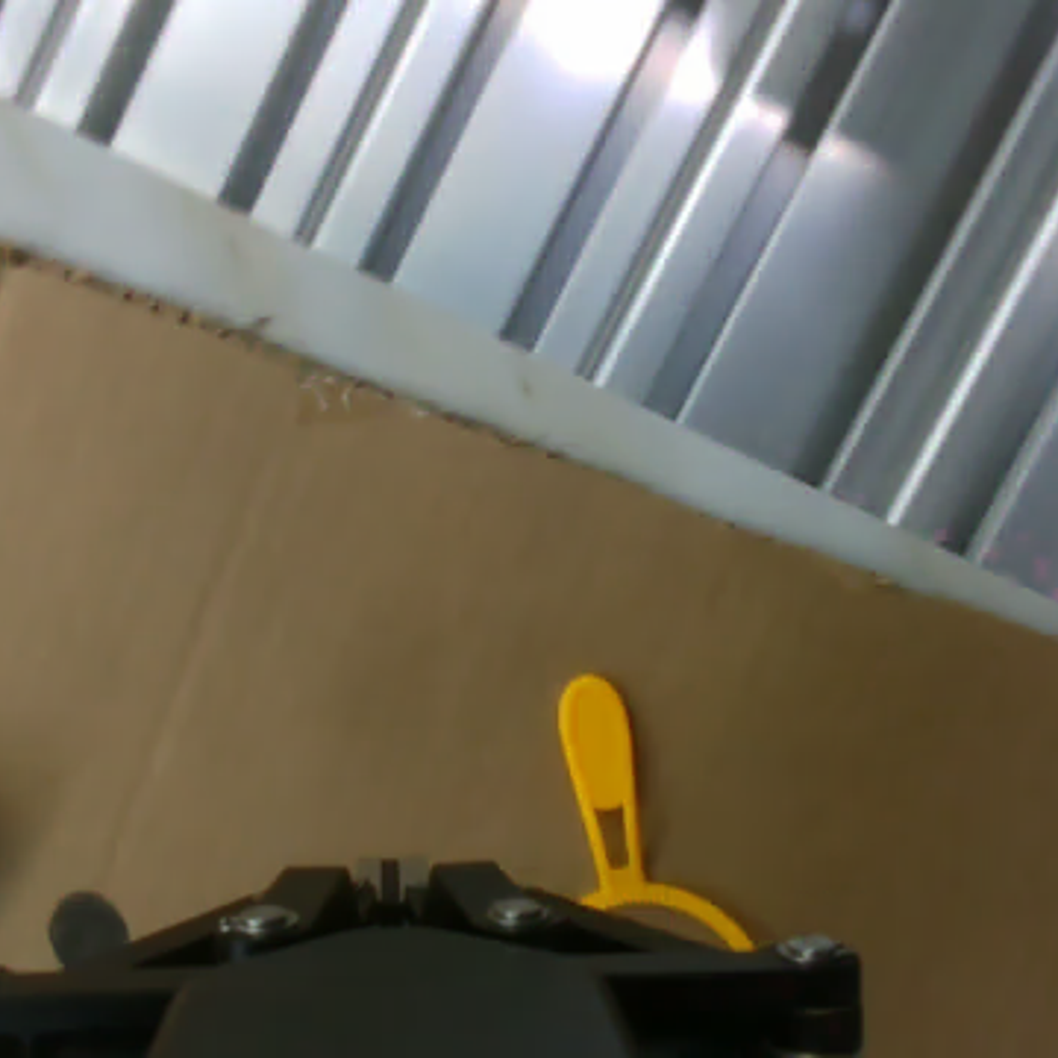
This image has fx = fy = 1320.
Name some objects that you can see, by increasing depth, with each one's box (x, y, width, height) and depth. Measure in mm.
- yellow plastic tool: [558, 676, 194, 276]; 326 mm
- dark round object: [47, 890, 82, 80]; 340 mm

